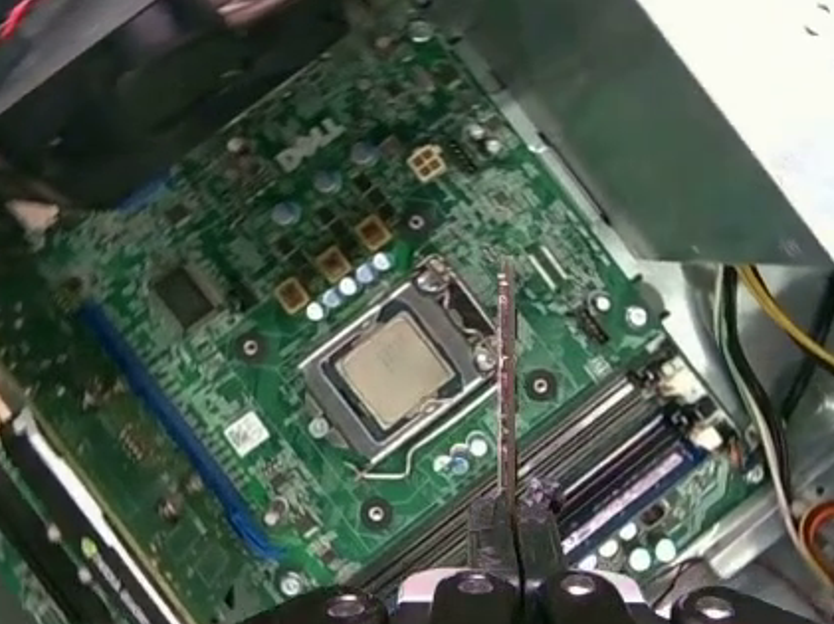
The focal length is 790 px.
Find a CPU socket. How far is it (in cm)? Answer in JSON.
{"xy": [393, 373], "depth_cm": 28.0}
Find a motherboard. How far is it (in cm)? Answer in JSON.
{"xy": [203, 401], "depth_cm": 28.3}
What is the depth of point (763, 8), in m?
0.15
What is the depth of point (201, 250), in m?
0.28
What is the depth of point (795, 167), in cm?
15.1
